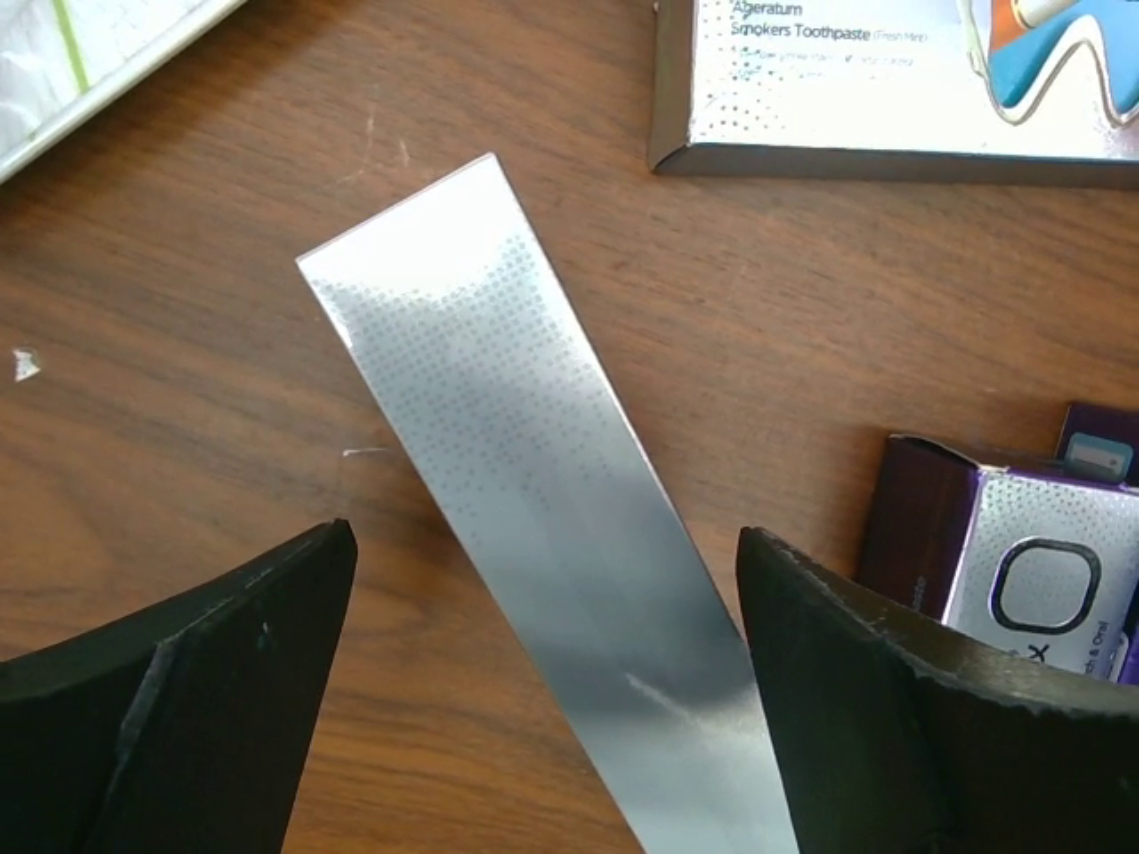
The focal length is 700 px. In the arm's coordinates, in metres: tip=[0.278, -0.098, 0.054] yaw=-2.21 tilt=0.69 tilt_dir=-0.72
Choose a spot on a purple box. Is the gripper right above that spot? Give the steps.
Purple box: pixel (1009, 550)
Spot straight below the gripper: (542, 547)
Gap right in the image ≈ 0.109 m
Gap up in the image ≈ -0.004 m
Image right, in the arm's axes = (cos(yaw), sin(yaw)) = (cos(-2.21), sin(-2.21)) = (-0.597, -0.803)
Image up, in the arm's axes = (-sin(yaw), cos(yaw)) = (0.803, -0.597)
Move = gap right · image right + gap up · image up = 0.109 · (-0.597, -0.803) + (-0.004) · (0.803, -0.597) = (-0.068, -0.085) m
Goal = tip + move = (0.278, -0.098) + (-0.068, -0.085) = (0.210, -0.183) m
Distance to move = √((-0.068)² + (-0.085)²) = 0.109 m
Lined up (within 0.02 m)? 0.109 ≥ 0.02, so no
